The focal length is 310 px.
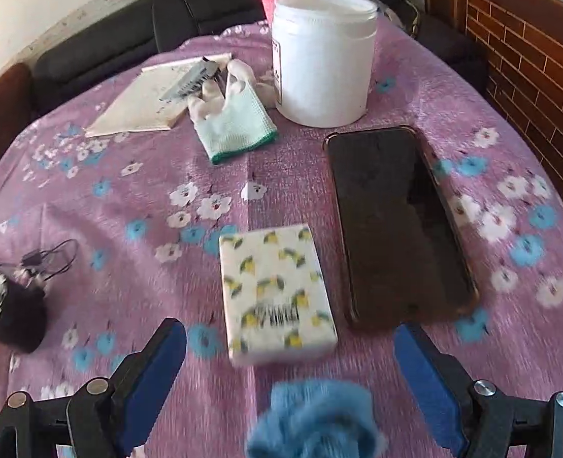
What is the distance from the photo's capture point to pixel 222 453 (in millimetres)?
135

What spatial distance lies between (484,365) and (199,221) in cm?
21.8

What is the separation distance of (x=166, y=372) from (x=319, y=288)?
0.091 meters

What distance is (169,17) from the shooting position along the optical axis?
1.086 m

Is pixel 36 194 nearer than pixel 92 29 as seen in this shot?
Yes

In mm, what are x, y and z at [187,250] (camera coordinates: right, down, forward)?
(-69, 15, 219)

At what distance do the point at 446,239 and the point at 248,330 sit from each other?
0.420 feet

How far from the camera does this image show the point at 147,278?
0.700 ft

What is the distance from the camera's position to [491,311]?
14.6 centimetres

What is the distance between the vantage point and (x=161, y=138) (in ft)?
1.063

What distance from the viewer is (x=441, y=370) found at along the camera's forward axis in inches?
2.93

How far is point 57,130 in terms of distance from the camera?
0.472 metres

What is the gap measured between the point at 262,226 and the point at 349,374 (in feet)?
0.368

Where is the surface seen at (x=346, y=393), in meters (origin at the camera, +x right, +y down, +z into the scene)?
(0.028, 0.070, 0.117)

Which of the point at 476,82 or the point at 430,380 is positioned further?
the point at 476,82

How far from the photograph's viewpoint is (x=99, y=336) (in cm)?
19.3

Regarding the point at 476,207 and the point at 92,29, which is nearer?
the point at 476,207
